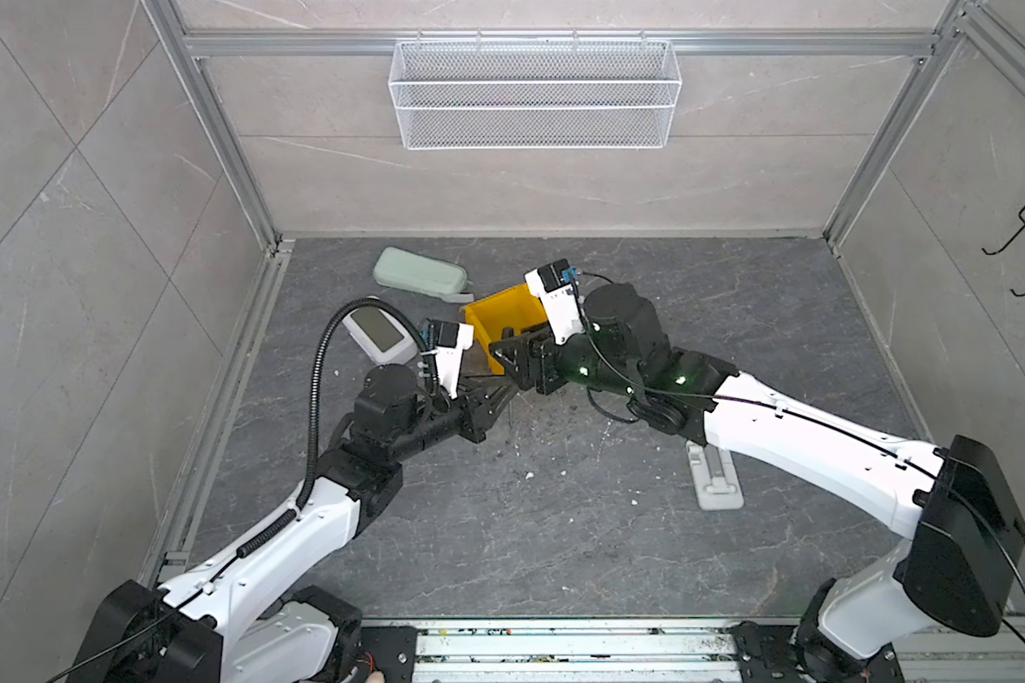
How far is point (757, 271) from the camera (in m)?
1.183
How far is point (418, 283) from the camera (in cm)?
112.1
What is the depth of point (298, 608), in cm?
63.9
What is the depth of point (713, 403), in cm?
54.9
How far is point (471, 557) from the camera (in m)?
0.833
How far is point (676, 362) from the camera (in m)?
0.609
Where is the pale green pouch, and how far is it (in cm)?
(425, 274), 113.1 cm
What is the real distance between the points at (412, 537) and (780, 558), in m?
0.521
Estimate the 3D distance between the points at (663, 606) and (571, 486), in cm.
20.0
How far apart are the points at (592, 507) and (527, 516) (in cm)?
9.7
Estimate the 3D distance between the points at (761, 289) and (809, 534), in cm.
46.3
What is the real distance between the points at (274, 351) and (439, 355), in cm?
48.5
